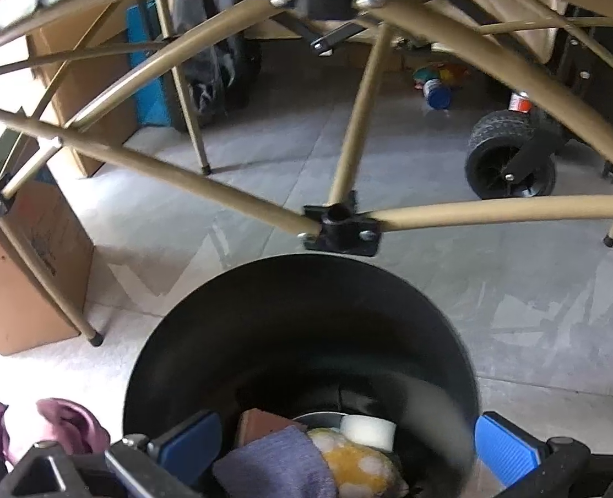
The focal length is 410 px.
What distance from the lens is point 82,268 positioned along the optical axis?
0.681 meters

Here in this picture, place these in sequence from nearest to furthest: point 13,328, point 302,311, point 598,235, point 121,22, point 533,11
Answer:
point 302,311 < point 533,11 < point 13,328 < point 598,235 < point 121,22

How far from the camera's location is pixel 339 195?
0.878 feet

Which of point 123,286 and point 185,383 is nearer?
point 185,383

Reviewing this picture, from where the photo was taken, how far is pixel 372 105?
0.298m

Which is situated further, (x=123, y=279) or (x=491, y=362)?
(x=123, y=279)

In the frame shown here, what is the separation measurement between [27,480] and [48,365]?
2.151 ft

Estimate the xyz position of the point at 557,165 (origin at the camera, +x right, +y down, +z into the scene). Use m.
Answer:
(0.560, -0.213, 0.798)

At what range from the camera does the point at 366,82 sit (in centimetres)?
30.5

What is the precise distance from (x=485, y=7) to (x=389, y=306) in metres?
0.525

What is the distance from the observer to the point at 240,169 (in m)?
0.857

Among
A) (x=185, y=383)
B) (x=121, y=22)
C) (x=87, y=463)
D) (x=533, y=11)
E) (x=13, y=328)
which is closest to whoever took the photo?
(x=87, y=463)

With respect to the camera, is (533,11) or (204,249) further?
(204,249)

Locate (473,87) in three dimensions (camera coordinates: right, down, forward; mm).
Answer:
(467, -492, 1064)

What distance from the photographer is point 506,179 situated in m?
0.650

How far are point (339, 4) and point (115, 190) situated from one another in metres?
0.861

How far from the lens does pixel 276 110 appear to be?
102.6cm

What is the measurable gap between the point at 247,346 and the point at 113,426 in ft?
1.049

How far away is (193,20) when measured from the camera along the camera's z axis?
65.5 cm

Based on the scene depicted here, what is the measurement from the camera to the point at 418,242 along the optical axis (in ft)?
2.184

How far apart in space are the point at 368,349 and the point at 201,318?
0.147m

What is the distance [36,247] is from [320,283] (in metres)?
0.481

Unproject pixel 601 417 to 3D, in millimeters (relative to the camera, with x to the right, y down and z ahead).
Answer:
(407, 219, 421)
